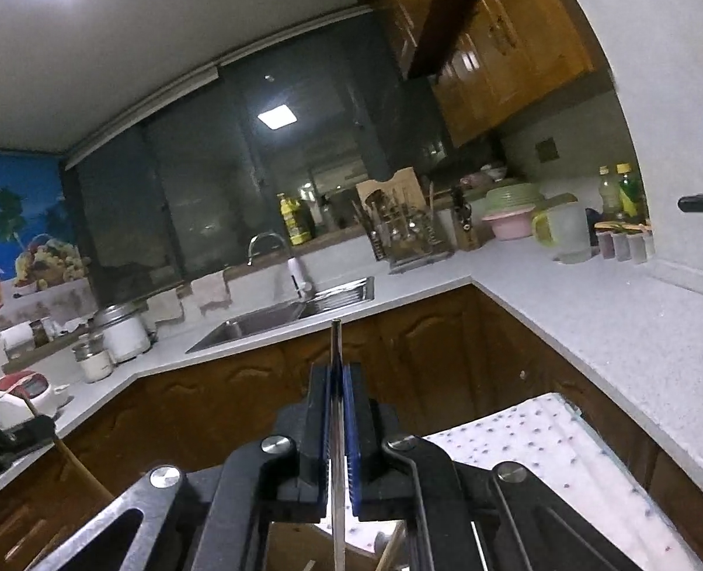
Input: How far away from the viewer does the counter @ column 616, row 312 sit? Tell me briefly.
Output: Approximately 1.8 feet.
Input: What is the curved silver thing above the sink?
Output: It is a faucet.
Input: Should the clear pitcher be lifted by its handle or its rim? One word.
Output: Handle
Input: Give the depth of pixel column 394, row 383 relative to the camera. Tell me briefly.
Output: About 4.2 feet from the camera.
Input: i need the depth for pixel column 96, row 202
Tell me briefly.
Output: 6.4 feet from the camera.
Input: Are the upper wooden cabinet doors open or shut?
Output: They are shut.
